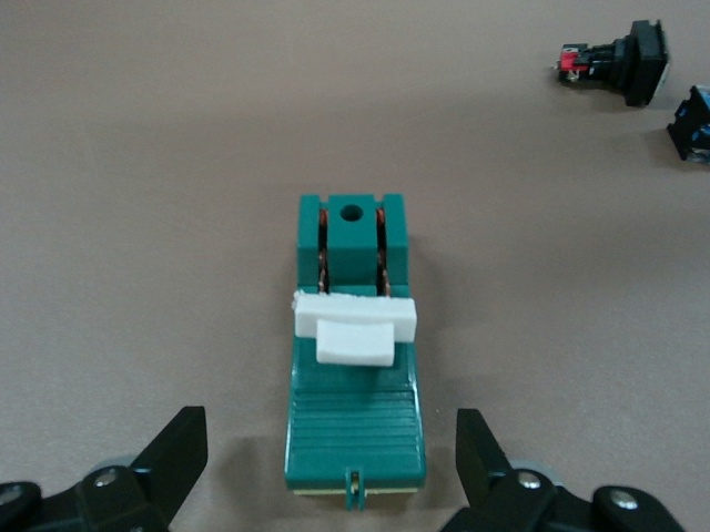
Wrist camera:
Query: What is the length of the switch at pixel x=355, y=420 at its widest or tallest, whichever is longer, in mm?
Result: 108
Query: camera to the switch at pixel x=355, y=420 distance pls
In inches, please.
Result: 5
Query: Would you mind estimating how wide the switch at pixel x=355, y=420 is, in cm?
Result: 4
